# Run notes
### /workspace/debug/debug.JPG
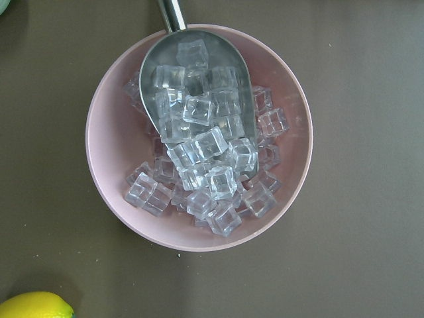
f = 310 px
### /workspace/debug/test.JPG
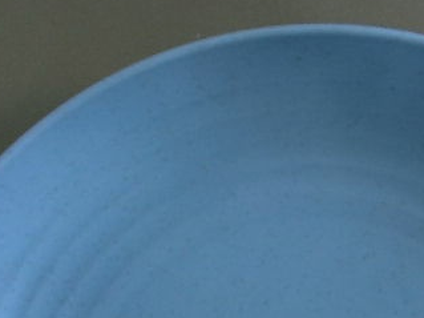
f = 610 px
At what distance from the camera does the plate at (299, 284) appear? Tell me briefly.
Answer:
Somewhere near 17.4 cm.
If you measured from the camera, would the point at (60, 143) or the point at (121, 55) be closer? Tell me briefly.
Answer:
Closer: the point at (60, 143)
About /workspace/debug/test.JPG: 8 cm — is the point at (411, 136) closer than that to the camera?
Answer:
No
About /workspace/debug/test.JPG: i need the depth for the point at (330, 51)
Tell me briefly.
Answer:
It's about 16.0 cm away.
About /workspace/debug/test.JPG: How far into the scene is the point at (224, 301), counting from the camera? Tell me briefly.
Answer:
That's 17.7 cm.
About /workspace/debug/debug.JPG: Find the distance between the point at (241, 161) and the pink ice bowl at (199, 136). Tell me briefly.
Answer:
roughly 4.4 cm
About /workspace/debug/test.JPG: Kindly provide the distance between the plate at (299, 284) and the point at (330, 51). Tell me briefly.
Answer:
Roughly 6.6 cm in a straight line.
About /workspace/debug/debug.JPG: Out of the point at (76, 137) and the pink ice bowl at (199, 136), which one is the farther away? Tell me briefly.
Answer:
Probably the point at (76, 137).
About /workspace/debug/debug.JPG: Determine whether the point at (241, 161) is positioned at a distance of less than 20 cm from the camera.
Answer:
No
